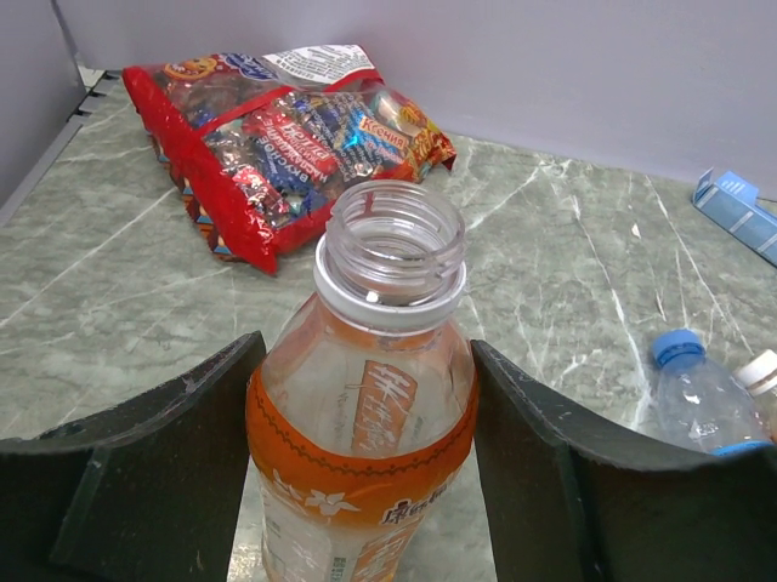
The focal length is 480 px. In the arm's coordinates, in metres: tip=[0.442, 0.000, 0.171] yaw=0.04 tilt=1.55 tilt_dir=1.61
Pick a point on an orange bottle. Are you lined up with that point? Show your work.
Orange bottle: at (364, 412)
Where the gripper would land if lowered vertically: (329, 490)
Gap right in the picture ≈ -0.004 m
Gap up in the picture ≈ -0.037 m (as if seen from straight overhead; perspective puts the point's pixel above the landing spot)
Picture right, in the arm's axes = (cos(yaw), sin(yaw)) = (cos(0.04), sin(0.04)) = (0.999, 0.040)
Picture up, in the arm's axes = (-sin(yaw), cos(yaw)) = (-0.040, 0.999)
Move = gap right * picture right + gap up * picture up = -0.004 * (0.999, 0.040) + (-0.037) * (-0.040, 0.999) = (-0.003, -0.037) m
Target = tip + move = (0.442, 0.000) + (-0.003, -0.037) = (0.439, -0.037) m
Distance to move = sqrt((-0.003)^2 + (-0.037)^2) = 0.037 m
Lined up (within 0.02 m)? 0.037 >= 0.02, so no
